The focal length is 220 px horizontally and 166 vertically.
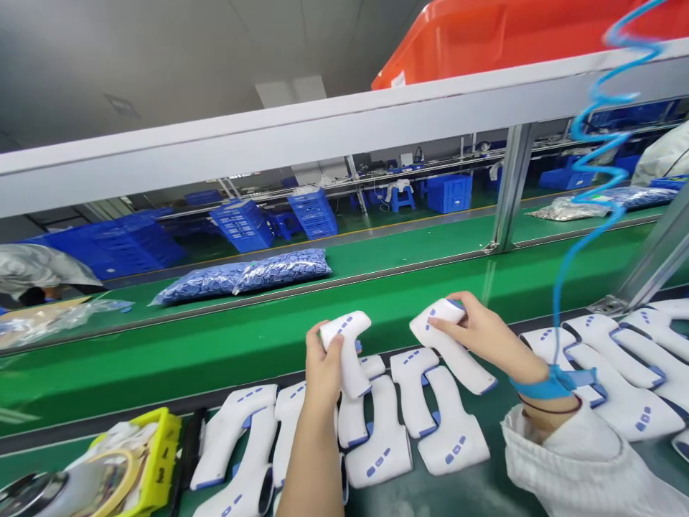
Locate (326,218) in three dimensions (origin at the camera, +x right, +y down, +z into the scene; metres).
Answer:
(-0.254, -0.821, 3.513)

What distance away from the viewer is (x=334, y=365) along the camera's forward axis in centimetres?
29.8

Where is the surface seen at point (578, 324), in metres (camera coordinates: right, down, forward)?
(0.432, 0.162, 0.365)

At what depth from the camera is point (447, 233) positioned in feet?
3.243

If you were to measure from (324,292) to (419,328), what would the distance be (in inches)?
14.10

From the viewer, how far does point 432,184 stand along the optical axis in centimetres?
362.3

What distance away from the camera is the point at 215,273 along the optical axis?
2.843 ft

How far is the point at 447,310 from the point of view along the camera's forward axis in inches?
11.36

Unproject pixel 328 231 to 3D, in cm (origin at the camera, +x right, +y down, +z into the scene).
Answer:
(-23.2, -56.0, 360.1)

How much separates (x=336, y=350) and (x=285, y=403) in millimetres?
179

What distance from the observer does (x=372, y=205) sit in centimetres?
471.7

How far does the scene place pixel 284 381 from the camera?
41.8 cm

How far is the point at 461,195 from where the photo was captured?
3258 millimetres

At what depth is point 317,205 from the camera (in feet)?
10.434
